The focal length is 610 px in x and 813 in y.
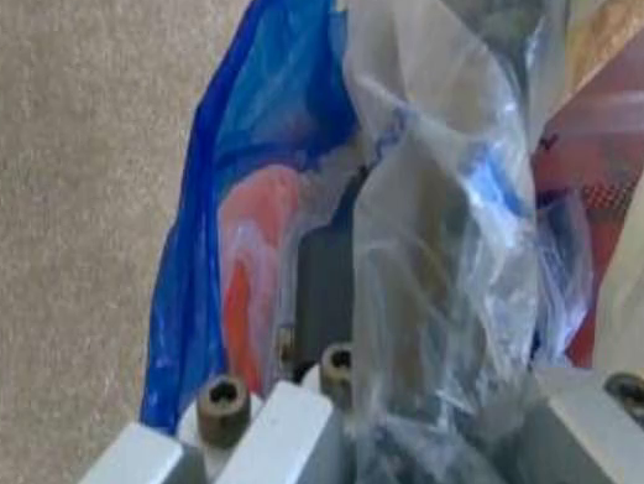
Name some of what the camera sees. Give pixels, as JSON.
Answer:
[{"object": "clear liner bag", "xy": [425, 296]}]

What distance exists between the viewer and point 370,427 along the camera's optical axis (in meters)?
0.102

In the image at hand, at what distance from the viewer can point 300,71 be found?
0.145m

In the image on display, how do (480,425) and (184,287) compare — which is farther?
(184,287)

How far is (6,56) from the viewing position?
42.7 cm

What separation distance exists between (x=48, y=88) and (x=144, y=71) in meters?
0.077

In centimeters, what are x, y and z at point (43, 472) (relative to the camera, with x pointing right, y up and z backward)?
(-18.7, -11.6, -40.9)

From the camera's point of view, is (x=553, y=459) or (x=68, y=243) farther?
(x=68, y=243)

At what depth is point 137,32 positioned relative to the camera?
49.3cm

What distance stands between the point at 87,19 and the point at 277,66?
1.236ft

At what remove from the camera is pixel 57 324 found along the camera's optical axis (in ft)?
1.398

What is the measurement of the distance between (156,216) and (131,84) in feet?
0.269

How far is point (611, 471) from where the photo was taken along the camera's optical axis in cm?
7.6

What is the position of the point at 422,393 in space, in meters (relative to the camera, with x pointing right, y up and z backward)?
(0.017, -0.019, -0.104)

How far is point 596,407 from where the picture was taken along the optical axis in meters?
0.088

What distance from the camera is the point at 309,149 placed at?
0.146 m

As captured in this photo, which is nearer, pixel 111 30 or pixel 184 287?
pixel 184 287

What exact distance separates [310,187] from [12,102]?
36.1 cm
